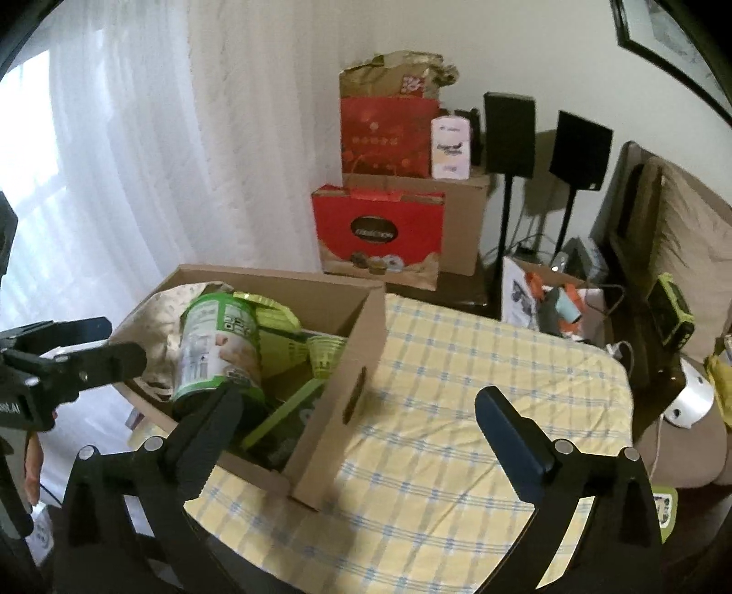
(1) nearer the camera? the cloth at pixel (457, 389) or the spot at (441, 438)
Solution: the spot at (441, 438)
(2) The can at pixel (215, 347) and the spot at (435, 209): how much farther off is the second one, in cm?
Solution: 32.5 centimetres
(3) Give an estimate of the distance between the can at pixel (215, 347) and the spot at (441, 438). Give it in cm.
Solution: 24.6 centimetres
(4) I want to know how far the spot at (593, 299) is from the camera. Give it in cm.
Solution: 57.8 centimetres
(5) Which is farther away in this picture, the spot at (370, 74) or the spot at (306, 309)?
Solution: the spot at (370, 74)
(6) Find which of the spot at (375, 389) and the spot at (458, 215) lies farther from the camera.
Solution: the spot at (458, 215)
